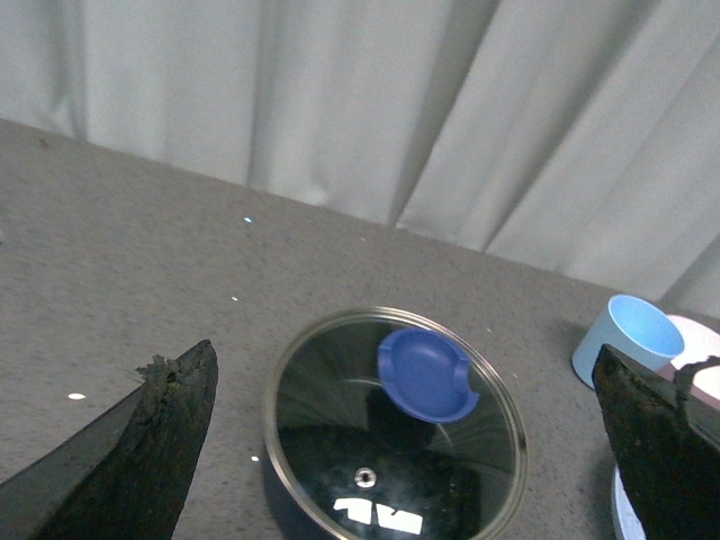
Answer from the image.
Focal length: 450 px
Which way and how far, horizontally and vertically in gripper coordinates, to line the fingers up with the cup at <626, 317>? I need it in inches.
10.4 in to the right and 7.8 in down
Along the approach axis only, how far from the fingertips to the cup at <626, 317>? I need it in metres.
0.298 m
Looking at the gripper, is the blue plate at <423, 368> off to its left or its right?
Right
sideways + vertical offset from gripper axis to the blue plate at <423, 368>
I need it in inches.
1.0 in to the right and 4.2 in down
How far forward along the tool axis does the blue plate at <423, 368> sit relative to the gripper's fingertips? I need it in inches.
4.7 in
